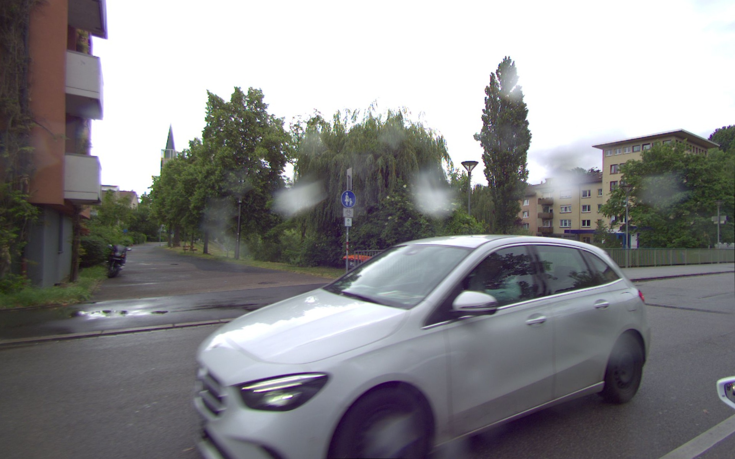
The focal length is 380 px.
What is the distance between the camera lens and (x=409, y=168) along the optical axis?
15.9 meters

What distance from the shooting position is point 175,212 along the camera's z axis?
38413 mm

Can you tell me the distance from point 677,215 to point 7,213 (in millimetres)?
62078

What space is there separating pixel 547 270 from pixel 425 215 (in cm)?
1143

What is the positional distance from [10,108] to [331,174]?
35.7 ft

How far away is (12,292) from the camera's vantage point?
851cm

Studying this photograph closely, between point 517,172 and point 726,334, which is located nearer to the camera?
point 726,334

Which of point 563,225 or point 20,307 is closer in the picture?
point 20,307

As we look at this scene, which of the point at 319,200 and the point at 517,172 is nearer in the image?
the point at 319,200

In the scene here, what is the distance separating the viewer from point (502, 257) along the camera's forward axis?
309 cm

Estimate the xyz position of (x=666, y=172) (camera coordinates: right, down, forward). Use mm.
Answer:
(36430, -7067, 46383)

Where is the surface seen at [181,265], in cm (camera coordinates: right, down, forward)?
(-980, 166, 1958)

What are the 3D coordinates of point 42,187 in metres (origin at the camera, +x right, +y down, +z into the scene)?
(-8.49, -1.11, 9.77)

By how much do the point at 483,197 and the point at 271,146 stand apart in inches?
1836

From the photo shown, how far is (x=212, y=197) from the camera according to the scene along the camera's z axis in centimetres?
2940

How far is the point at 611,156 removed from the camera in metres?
64.5

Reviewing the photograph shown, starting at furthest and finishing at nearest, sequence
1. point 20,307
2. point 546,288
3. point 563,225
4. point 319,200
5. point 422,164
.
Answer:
point 563,225 > point 319,200 > point 422,164 > point 20,307 > point 546,288

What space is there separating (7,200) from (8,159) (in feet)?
3.15

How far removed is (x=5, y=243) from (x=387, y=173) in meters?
12.2

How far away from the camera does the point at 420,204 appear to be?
50.1 feet

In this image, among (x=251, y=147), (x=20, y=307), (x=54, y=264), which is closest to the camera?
(x=20, y=307)

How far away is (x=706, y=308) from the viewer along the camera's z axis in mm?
8094

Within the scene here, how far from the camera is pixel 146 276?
46.1ft
